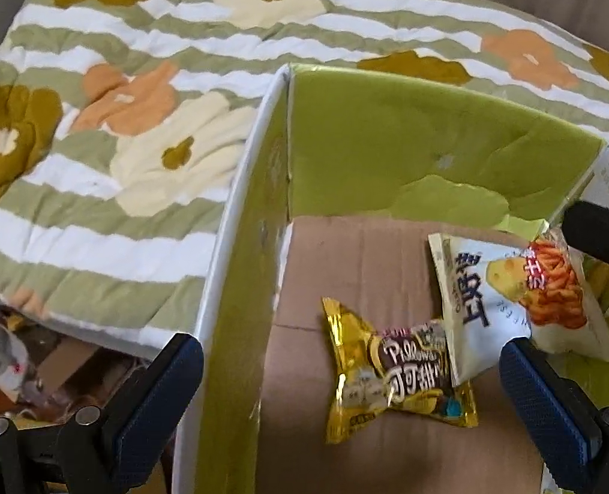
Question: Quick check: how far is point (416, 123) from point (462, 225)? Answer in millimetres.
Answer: 108mm

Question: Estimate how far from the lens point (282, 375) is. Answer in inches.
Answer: 9.5in

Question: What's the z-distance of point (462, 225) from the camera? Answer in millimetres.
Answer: 295mm

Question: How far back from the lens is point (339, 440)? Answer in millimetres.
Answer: 221mm

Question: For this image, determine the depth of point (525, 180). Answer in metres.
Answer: 0.254m

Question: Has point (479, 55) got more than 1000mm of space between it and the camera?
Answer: no

